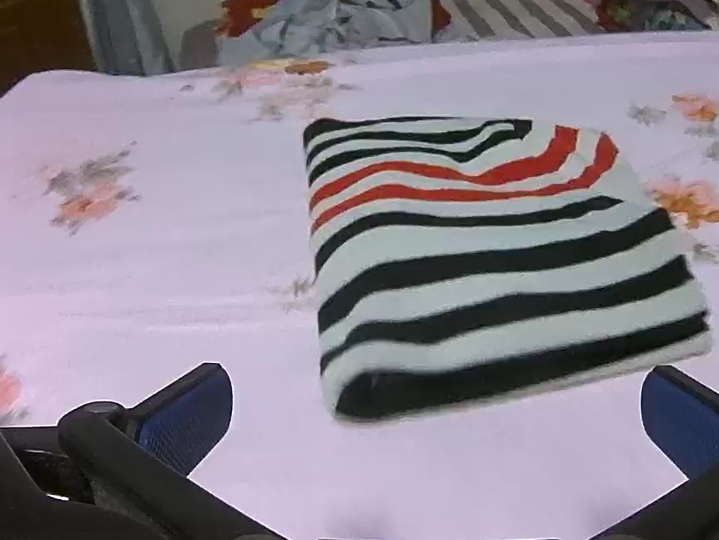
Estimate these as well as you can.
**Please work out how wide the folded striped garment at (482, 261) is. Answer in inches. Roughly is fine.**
I'd say 9 in.

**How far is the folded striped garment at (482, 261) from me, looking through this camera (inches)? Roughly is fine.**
That's 14 in.

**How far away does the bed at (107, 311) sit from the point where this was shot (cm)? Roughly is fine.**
The camera is 38 cm from the bed at (107, 311).

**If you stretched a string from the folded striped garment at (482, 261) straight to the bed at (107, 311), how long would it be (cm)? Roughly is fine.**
26 cm

